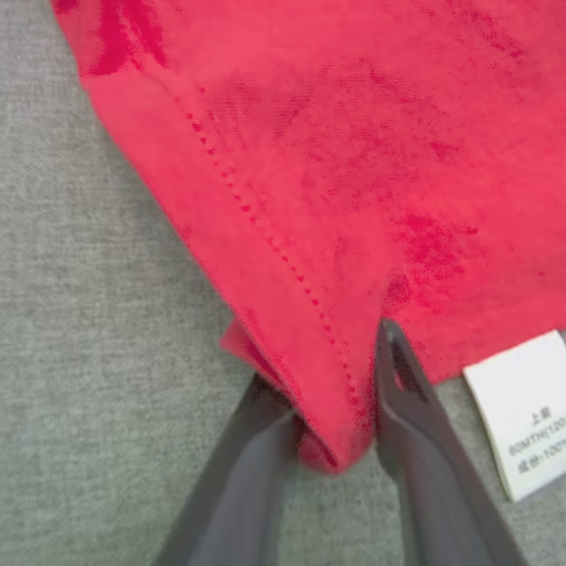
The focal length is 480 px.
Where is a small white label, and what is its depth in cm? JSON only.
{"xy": [528, 390], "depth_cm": 11.1}
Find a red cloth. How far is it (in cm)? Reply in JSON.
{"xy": [444, 149], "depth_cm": 12.2}
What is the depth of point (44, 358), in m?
0.087
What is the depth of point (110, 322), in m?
0.092
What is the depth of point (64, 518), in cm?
8.0
